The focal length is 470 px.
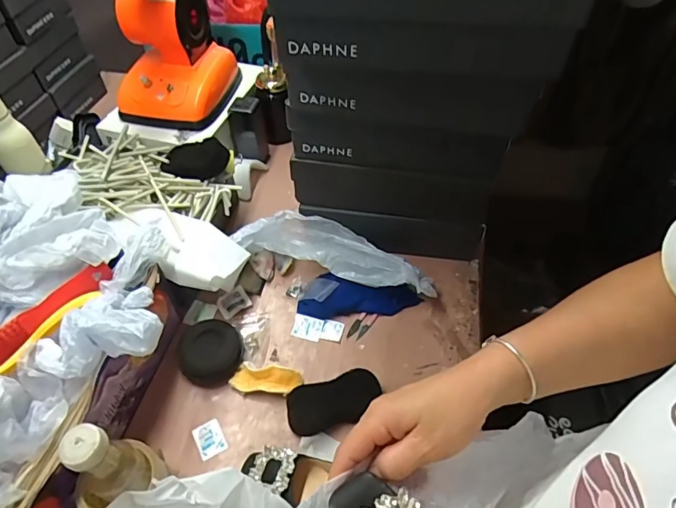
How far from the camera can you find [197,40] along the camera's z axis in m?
0.847

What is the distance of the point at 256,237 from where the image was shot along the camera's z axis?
757 mm

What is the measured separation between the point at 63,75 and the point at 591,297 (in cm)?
108.2

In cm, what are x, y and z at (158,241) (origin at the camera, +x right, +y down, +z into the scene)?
(-23.5, -1.6, 61.7)

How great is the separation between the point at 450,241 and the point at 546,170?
1.954 feet

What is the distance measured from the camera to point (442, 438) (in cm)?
32.9

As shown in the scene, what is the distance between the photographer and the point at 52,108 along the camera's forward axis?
3.211 feet

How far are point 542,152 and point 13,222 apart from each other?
1094 millimetres

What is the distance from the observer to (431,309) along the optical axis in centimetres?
74.5

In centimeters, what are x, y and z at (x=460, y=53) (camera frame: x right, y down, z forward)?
(12.4, -20.3, 47.5)

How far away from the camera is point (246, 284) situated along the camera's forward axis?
76.6 centimetres

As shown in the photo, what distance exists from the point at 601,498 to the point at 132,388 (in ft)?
1.802

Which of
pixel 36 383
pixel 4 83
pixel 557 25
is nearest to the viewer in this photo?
pixel 557 25

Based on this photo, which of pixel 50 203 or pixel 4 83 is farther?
pixel 4 83

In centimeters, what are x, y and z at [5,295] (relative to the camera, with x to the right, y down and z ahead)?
(-40.6, 5.0, 57.2)

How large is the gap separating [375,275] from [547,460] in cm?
35.6

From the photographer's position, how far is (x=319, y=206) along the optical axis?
75.9cm

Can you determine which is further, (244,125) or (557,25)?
(244,125)

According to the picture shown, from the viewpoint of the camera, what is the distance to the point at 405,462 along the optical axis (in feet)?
1.084

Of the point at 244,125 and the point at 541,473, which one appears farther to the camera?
the point at 244,125

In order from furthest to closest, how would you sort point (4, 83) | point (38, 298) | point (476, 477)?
point (4, 83) → point (38, 298) → point (476, 477)

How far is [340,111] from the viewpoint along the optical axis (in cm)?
60.1

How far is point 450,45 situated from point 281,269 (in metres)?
0.444
